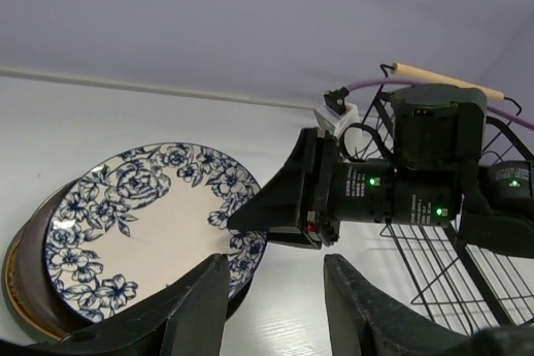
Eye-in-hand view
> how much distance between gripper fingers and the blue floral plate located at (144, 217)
0.330 m
